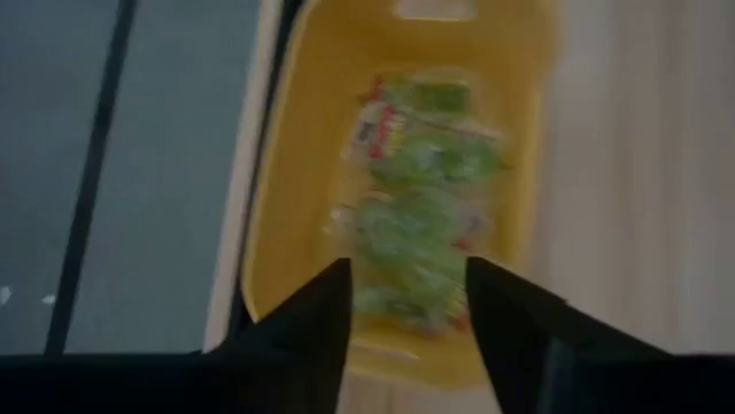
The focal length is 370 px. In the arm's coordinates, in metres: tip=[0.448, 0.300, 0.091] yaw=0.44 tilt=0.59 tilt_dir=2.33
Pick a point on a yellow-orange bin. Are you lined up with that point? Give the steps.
Yellow-orange bin: pixel (523, 138)
Spot straight below the gripper: (416, 278)
Gap right in the image ≈ 0.046 m
Gap up in the image ≈ 0.057 m
Image right, in the arm's axes = (cos(yaw), sin(yaw)) = (cos(0.44), sin(0.44)) = (0.905, 0.426)
Image up, in the arm's axes = (-sin(yaw), cos(yaw)) = (-0.426, 0.905)
Move = gap right × image right + gap up × image up = 0.046 × (0.905, 0.426) + 0.057 × (-0.426, 0.905) = (0.017, 0.071) m
Goal = tip + move = (0.448, 0.300) + (0.017, 0.071) = (0.465, 0.371) m
Distance to move = √(0.017² + 0.071²) = 0.073 m
Lined up (within 0.02 m)? 0.073 ≥ 0.02, so no
